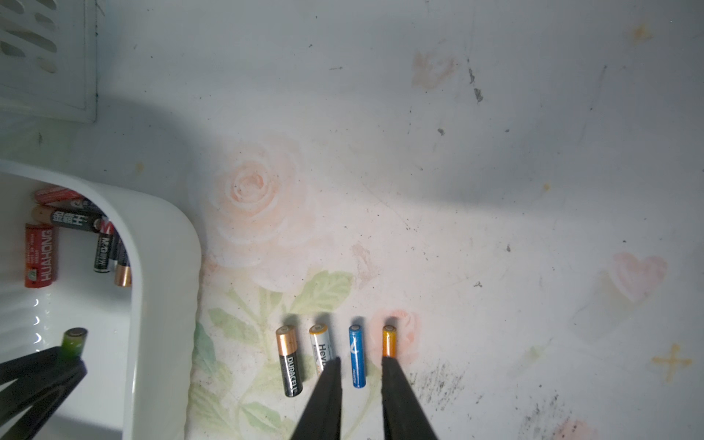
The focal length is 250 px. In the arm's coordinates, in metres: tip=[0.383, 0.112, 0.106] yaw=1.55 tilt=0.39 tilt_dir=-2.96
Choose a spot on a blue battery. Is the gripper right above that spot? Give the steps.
Blue battery: pixel (355, 329)
Spot straight below the gripper: (365, 286)
Gap right in the image ≈ -0.006 m
Gap up in the image ≈ -0.028 m
Image right, in the arm's axes = (cos(yaw), sin(yaw)) = (cos(1.55), sin(1.55)) = (0.021, 1.000)
Image up, in the arm's axes = (-sin(yaw), cos(yaw)) = (-1.000, 0.021)
Move = gap right × image right + gap up × image up = -0.006 × (0.021, 1.000) + (-0.028) × (-1.000, 0.021) = (0.028, -0.007) m
Goal = tip + move = (0.383, 0.112) + (0.028, -0.007) = (0.411, 0.105) m
Length of the move = √(0.028² + (-0.007)²) = 0.029 m
Lined up (within 0.02 m)? 0.029 ≥ 0.02, so no
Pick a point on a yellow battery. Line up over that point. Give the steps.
Yellow battery: pixel (389, 330)
Spot straight below the gripper: (365, 286)
Gap right in the image ≈ 0.019 m
Gap up in the image ≈ -0.029 m
Image right, in the arm's axes = (cos(yaw), sin(yaw)) = (cos(1.55), sin(1.55)) = (0.021, 1.000)
Image up, in the arm's axes = (-sin(yaw), cos(yaw)) = (-1.000, 0.021)
Move = gap right × image right + gap up × image up = 0.019 × (0.021, 1.000) + (-0.029) × (-1.000, 0.021) = (0.029, 0.018) m
Goal = tip + move = (0.383, 0.112) + (0.029, 0.018) = (0.412, 0.130) m
Length of the move = √(0.029² + 0.018²) = 0.034 m
Lined up before the move (within 0.02 m)? 0.034 ≥ 0.02, so no
